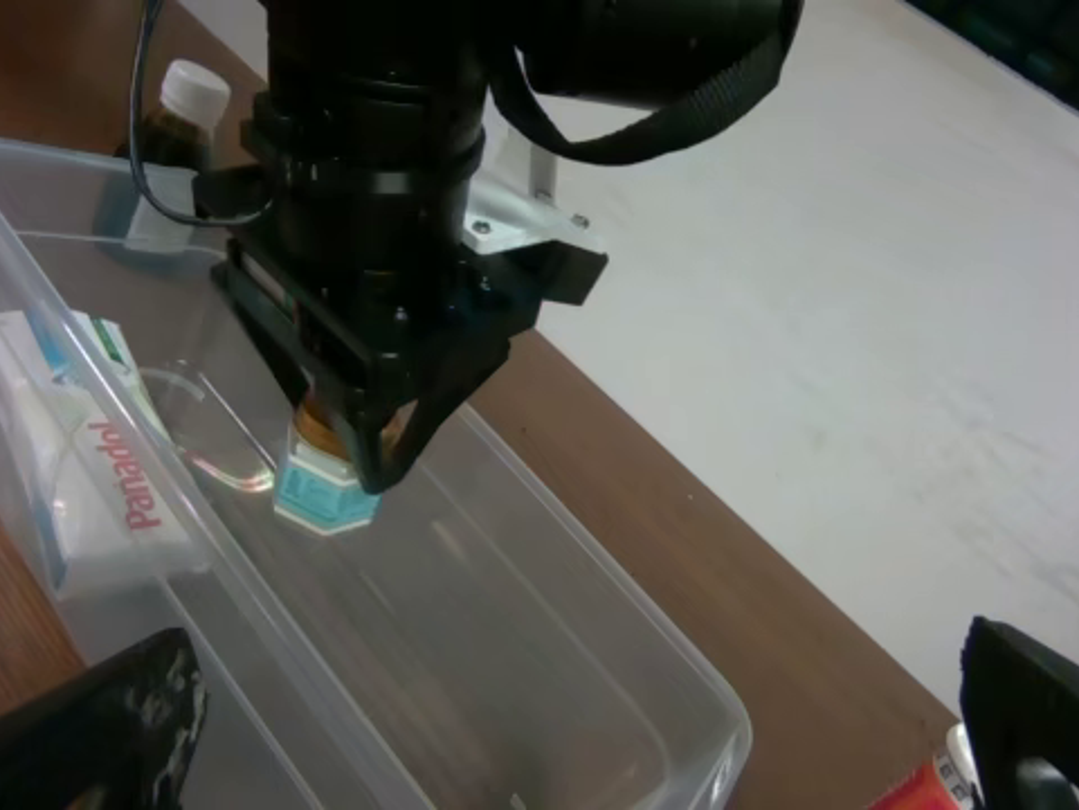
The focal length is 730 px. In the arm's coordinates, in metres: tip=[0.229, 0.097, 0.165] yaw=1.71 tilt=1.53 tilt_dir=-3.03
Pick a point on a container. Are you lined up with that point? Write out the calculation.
Container: at (450, 667)
Where the gripper would land if it went straight down: below the picture
Error right in the picture ~ 0.054 m
Error up in the picture ~ 0.158 m
Picture right, in the arm's axes = (cos(yaw), sin(yaw)) = (cos(1.71), sin(1.71)) = (-0.139, 0.990)
Picture up, in the arm's axes = (-sin(yaw), cos(yaw)) = (-0.990, -0.139)
Move = error right * picture right + error up * picture up = 0.054 * (-0.139, 0.990) + 0.158 * (-0.990, -0.139) = (-0.164, 0.031) m
Target = tip + move = (0.229, 0.097) + (-0.164, 0.031) = (0.065, 0.128) m
Length of the move = sqrt((-0.164)**2 + 0.031**2) = 0.167 m
Lined up (within 0.02 m)? 0.167 >= 0.02, so no
